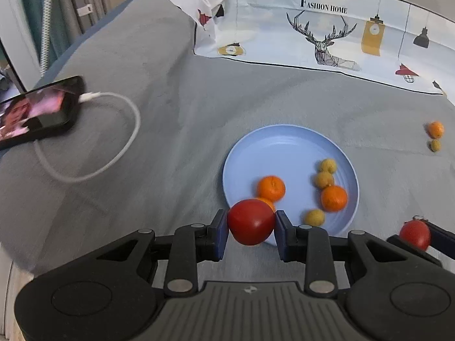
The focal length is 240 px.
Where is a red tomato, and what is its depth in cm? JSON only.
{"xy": [251, 220], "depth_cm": 13.4}
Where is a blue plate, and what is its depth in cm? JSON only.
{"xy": [287, 152], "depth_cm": 37.3}
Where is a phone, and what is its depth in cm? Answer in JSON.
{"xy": [47, 111], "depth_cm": 17.7}
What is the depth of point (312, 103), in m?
0.453
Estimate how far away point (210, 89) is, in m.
0.449
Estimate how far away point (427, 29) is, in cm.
49.1
